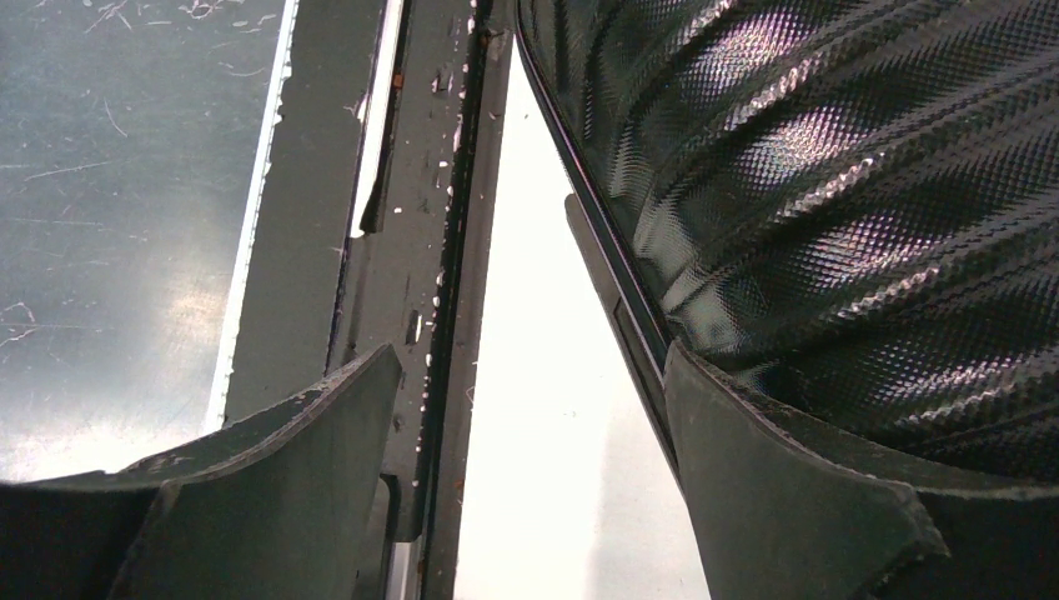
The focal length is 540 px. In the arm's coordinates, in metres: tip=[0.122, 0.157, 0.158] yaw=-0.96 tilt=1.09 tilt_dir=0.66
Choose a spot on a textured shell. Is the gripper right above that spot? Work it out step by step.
Textured shell: pixel (824, 175)
Where the gripper would land: (554, 385)
Error right in the picture: about 0.058 m
Error up in the picture: about 0.027 m
Picture right, in the arm's axes = (cos(yaw), sin(yaw)) = (cos(-0.96), sin(-0.96)) = (0.574, -0.819)
Picture up, in the arm's axes = (-sin(yaw), cos(yaw)) = (0.819, 0.574)
Move = error right * picture right + error up * picture up = 0.058 * (0.574, -0.819) + 0.027 * (0.819, 0.574) = (0.055, -0.032) m
Goal = tip + move = (0.122, 0.157) + (0.055, -0.032) = (0.177, 0.125) m
Distance to move = sqrt(0.055^2 + (-0.032)^2) = 0.064 m
Lined up (within 0.02 m)? 0.064 >= 0.02, so no
